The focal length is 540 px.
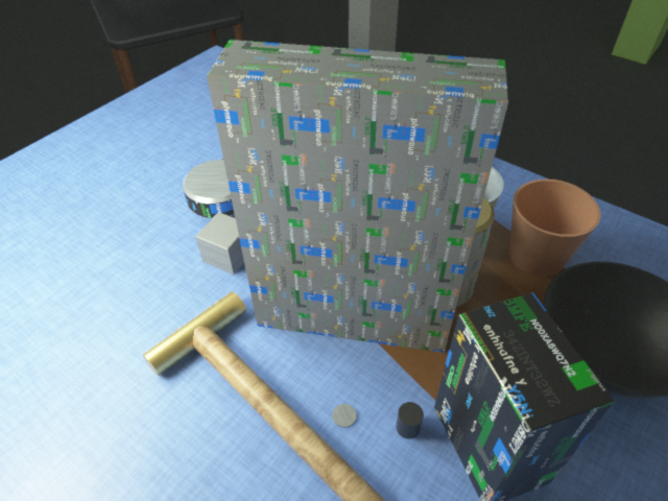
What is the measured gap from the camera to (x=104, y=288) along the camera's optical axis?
2.026 ft

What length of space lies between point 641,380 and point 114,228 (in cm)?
61.6

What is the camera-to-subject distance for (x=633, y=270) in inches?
21.98

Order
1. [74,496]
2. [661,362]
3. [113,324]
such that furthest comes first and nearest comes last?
[113,324]
[661,362]
[74,496]

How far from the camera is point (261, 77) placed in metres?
0.359

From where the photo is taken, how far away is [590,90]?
2289mm

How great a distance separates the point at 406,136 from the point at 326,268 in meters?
0.162

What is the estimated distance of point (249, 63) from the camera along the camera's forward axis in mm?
373

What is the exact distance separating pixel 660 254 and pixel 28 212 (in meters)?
0.789

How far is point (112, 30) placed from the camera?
1.708 meters

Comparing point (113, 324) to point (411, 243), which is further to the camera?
point (113, 324)

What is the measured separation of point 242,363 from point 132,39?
4.848ft

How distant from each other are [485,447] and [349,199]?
0.715 feet

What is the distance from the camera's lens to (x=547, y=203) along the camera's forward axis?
62.9cm

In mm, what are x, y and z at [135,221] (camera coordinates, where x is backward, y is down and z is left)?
(-691, -37, 254)

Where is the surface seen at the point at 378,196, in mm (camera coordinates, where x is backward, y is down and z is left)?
(-415, -41, -34)

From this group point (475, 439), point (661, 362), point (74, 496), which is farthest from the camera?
point (661, 362)

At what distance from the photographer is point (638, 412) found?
0.508 m

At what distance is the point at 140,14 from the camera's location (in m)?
1.787

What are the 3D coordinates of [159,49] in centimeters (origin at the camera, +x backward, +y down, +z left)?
(-257.7, -95.6, 83.2)

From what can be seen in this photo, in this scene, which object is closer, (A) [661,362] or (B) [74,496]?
(B) [74,496]

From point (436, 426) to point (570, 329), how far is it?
18.3 cm
